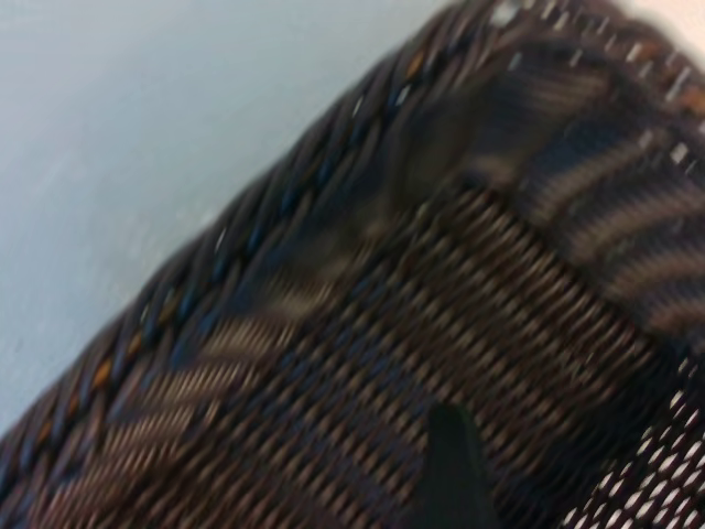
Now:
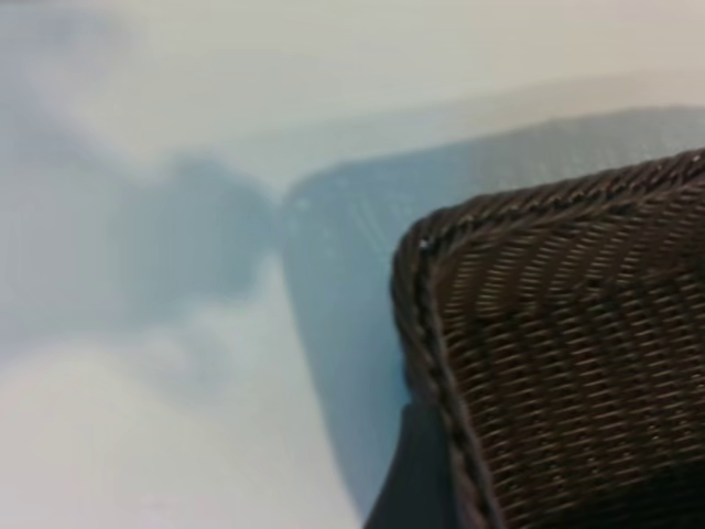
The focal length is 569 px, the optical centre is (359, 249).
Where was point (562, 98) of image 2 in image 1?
out of view
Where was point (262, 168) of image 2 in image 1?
out of view
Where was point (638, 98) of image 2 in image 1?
out of view
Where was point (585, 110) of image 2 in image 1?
out of view
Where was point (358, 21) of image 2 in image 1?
out of view
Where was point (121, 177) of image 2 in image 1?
out of view
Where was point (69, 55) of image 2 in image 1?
out of view
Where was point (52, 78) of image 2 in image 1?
out of view
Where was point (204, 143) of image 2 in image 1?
out of view
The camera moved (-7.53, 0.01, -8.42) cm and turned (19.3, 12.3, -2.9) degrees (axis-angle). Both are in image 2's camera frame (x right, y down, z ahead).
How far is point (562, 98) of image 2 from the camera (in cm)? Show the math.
Match in image 1: out of view, so can't triangulate
Estimated depth ~ 32.5 cm
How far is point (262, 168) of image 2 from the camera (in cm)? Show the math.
Match in image 1: out of view, so can't triangulate
Estimated depth ~ 26.8 cm
